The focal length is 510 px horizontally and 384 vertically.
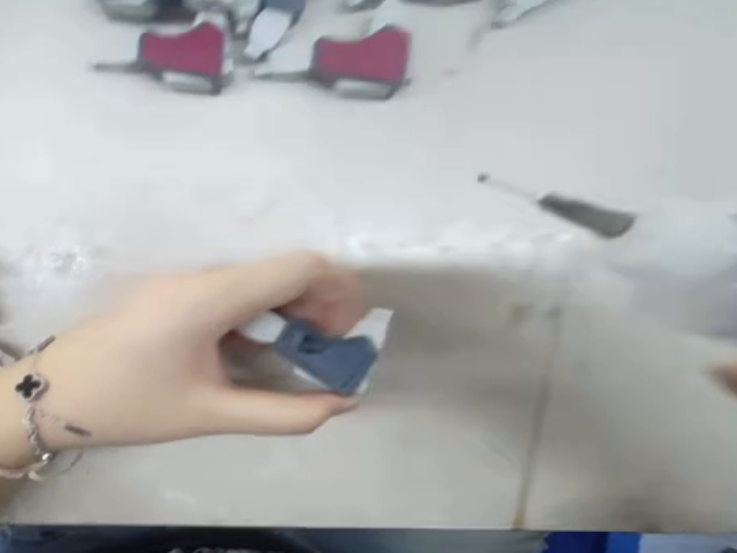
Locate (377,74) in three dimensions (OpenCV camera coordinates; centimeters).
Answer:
(0.0, -10.3, 23.2)

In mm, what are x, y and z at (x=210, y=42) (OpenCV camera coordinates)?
(-61, -122, 210)

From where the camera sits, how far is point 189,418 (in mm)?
159

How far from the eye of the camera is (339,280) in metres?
0.183

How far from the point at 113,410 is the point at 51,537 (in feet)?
0.799

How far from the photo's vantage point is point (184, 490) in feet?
0.739

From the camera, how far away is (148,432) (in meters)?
0.154

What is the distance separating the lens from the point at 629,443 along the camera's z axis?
29.3cm

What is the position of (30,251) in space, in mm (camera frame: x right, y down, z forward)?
(-145, -18, 200)

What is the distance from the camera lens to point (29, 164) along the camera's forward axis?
20.0 centimetres

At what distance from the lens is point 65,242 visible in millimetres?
206

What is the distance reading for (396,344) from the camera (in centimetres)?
25.5

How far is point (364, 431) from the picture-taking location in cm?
25.3
